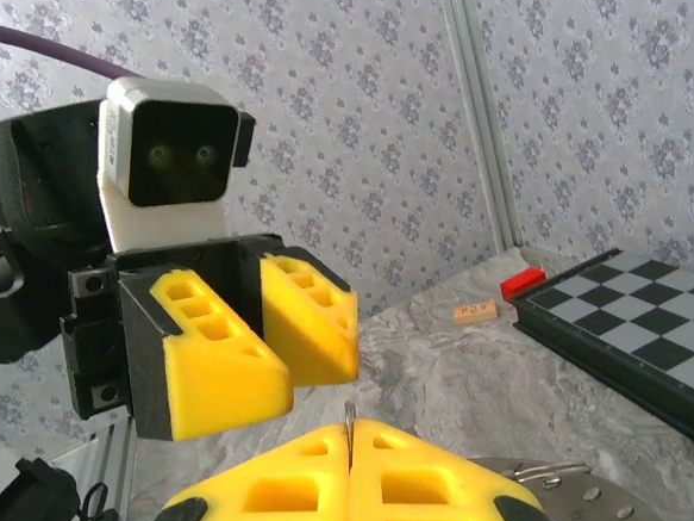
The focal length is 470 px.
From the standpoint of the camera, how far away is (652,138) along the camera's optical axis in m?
0.565

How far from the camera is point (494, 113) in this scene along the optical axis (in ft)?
2.658

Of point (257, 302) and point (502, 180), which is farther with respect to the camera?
point (502, 180)

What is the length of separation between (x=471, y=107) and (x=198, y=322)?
0.776m

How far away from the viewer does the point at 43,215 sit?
220 mm

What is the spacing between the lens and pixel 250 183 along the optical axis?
0.724 metres

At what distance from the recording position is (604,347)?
1.560ft

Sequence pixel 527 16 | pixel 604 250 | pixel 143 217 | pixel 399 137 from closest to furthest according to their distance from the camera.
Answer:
pixel 143 217 < pixel 527 16 < pixel 604 250 < pixel 399 137

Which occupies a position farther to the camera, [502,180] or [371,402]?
[502,180]

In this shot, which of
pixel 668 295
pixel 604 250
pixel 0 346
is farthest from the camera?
pixel 604 250

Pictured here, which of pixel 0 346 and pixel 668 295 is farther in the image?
pixel 668 295

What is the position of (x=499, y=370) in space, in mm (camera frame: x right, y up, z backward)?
(184, -132, -558)

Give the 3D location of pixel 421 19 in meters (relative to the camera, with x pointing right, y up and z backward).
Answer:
(0.121, 0.390, -0.758)

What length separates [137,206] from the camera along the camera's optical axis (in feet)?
0.584

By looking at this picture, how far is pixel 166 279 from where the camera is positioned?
16.2 cm

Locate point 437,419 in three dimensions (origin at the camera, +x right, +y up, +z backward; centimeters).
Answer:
(10.1, -17.7, -51.6)

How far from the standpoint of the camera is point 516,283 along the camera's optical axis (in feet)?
2.204

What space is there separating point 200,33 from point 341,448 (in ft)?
2.314

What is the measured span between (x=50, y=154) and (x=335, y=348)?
16.6cm

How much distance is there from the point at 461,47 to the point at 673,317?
20.94 inches

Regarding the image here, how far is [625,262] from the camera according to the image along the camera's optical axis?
1.993ft

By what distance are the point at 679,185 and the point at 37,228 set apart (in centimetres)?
64.7

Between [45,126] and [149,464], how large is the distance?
532 mm
